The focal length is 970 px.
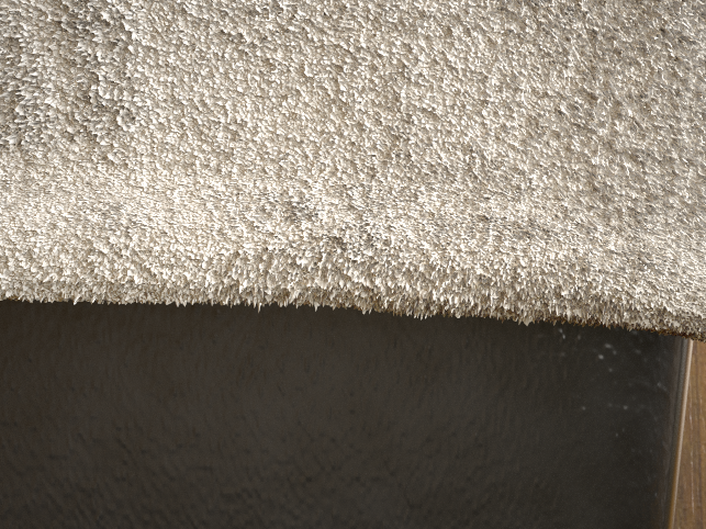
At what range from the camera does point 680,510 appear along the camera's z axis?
71cm

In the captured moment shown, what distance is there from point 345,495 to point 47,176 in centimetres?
16

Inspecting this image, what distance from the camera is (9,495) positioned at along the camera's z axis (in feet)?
1.22

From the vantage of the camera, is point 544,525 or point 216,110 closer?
point 216,110

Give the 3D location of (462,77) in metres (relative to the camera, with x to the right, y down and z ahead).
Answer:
(0.03, -0.06, 0.29)

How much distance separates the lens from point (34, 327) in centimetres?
35

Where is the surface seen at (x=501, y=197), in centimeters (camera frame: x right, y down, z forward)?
(5, -2, 30)

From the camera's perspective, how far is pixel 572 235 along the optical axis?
0.30 metres

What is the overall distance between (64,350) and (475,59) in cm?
18

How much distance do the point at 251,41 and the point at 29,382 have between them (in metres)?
0.15

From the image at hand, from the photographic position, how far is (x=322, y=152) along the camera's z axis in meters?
0.30

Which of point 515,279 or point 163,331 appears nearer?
point 515,279

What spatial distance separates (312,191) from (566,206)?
8 centimetres

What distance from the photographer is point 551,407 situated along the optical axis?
354 millimetres

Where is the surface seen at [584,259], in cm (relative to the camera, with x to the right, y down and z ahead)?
(7, 0, 30)

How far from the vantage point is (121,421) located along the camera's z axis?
360 mm

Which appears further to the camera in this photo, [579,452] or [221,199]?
[579,452]

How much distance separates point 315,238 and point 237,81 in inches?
2.1

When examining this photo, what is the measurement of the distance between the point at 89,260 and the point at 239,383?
0.25 ft

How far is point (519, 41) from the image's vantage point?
0.29 metres

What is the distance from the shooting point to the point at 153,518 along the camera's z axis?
1.22ft
